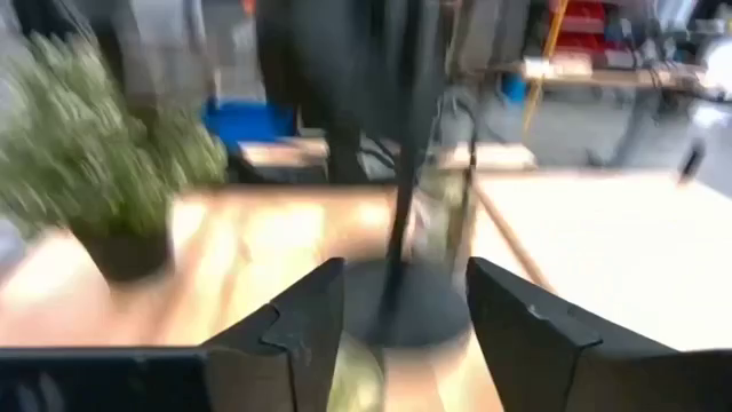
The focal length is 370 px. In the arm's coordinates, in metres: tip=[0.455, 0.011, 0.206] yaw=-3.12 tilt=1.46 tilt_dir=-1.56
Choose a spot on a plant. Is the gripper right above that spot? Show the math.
Plant: pixel (103, 172)
Spot straight below the gripper: below the picture
Gap right in the picture: about -0.211 m
Gap up in the picture: about 0.173 m
Picture right, in the arm's axes = (cos(yaw), sin(yaw)) = (cos(-3.12), sin(-3.12)) = (-1.000, -0.022)
Picture up, in the arm's axes = (-sin(yaw), cos(yaw)) = (0.022, -1.000)
Move = gap right * picture right + gap up * picture up = -0.211 * (-1.000, -0.022) + 0.173 * (0.022, -1.000) = (0.215, -0.168) m
Target = tip + move = (0.455, 0.011) + (0.215, -0.168) = (0.670, -0.157) m
Distance to move = sqrt(0.215^2 + (-0.168)^2) = 0.273 m
Lined up (within 0.02 m)? 0.273 >= 0.02, so no
